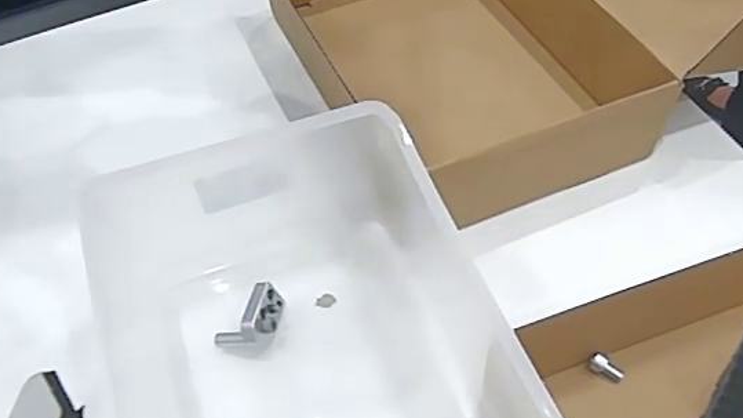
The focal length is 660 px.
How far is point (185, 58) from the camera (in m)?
0.578
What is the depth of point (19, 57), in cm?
58.6
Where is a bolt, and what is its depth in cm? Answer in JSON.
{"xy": [604, 366], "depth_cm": 42.1}
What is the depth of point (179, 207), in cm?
43.4
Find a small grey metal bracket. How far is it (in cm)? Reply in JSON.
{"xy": [250, 316], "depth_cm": 43.1}
